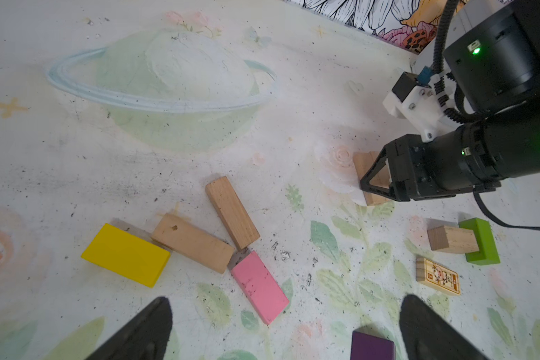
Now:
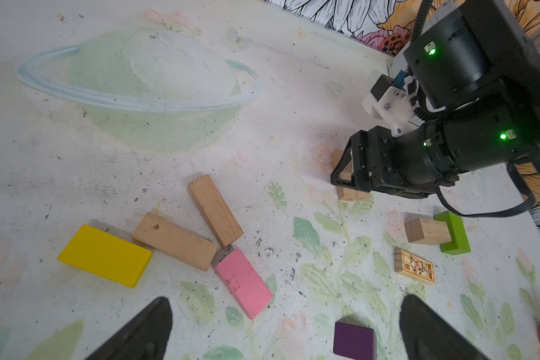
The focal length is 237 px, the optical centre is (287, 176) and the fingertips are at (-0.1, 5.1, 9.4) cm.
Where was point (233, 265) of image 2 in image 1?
[249, 268]
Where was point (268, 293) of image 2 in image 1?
[284, 299]
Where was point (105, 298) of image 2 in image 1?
[125, 297]
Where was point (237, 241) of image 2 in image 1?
[253, 243]
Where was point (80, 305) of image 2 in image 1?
[101, 302]
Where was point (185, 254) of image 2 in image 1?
[202, 255]
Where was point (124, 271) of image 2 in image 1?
[143, 270]
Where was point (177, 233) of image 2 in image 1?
[194, 234]
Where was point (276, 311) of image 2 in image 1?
[291, 317]
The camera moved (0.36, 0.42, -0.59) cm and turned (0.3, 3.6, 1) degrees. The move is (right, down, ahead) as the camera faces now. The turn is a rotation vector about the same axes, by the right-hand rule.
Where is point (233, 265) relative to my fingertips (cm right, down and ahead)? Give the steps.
Match in image 1: (249, 268)
Lens distortion: small
Without the rotation = (249, 268) rotated by (-0.3, -3.6, -1) degrees = (235, 271)
Parallax in y = 271 − 265 = 6 px, too small to triangulate
Depth ≈ 24.0 cm
Right of the camera ≈ -5.5 cm
Down from the camera ≈ 8.4 cm
Offset = (right, down, depth) − fingertips = (-5.5, 8.4, 24.0) − (-0.1, 5.1, 9.4) = (-5.4, 3.3, 14.6) cm
Between the fingers? no
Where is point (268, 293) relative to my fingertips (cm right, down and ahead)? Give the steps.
Match in image 1: (284, 299)
Lens distortion: small
Without the rotation = (284, 299) rotated by (-0.3, -3.6, -1) degrees = (271, 301)
Parallax in y = 301 − 293 = 8 px, too small to triangulate
Depth ≈ 24.2 cm
Right of the camera ≈ -2.0 cm
Down from the camera ≈ 11.2 cm
Offset = (right, down, depth) − fingertips = (-2.0, 11.2, 24.2) − (-0.1, 5.1, 9.4) = (-1.9, 6.1, 14.8) cm
Between the fingers? no
